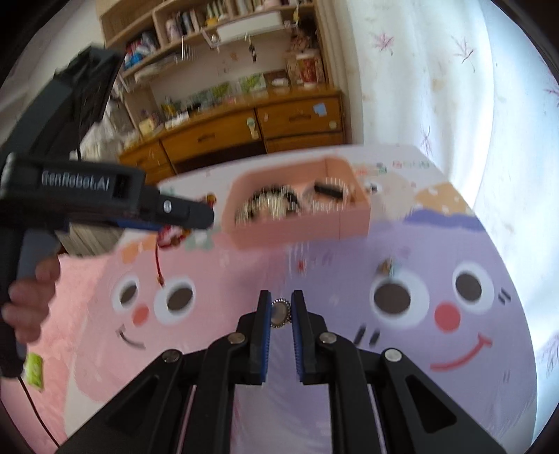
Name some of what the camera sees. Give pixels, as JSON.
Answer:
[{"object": "red bracelet", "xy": [171, 239]}]

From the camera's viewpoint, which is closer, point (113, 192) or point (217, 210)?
point (113, 192)

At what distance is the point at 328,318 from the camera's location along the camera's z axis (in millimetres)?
191

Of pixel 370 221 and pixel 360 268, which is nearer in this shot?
pixel 360 268

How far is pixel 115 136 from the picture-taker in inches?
35.11

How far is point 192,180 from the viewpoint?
461 mm

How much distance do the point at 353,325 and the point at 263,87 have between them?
4.470ft

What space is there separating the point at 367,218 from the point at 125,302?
355 millimetres

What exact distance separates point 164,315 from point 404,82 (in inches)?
24.79

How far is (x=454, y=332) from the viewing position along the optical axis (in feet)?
0.467

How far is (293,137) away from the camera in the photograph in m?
0.815

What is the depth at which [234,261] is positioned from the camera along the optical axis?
0.871 ft

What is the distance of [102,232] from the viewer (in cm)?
119.4

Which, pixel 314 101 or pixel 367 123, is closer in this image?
pixel 367 123

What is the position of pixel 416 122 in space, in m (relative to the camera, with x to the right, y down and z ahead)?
(0.304, -0.262, 0.353)

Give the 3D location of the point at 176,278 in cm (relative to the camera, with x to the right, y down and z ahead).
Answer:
(-14.2, 5.2, 26.6)

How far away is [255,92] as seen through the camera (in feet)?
3.196

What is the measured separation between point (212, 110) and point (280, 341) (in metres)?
0.990
